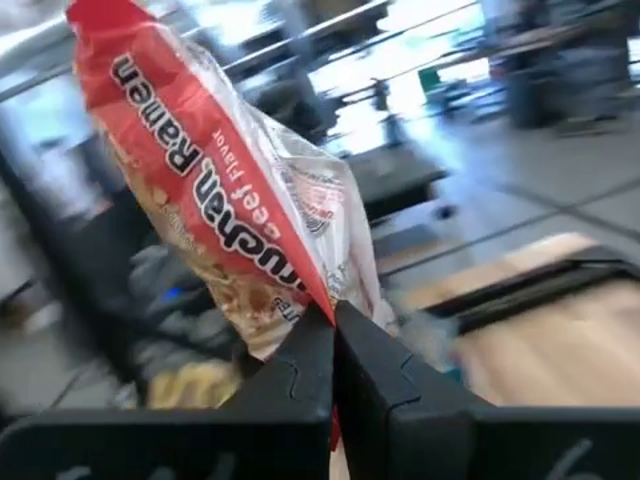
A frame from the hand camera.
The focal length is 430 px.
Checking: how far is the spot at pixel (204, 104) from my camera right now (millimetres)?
103 millimetres

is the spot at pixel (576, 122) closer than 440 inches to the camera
Yes

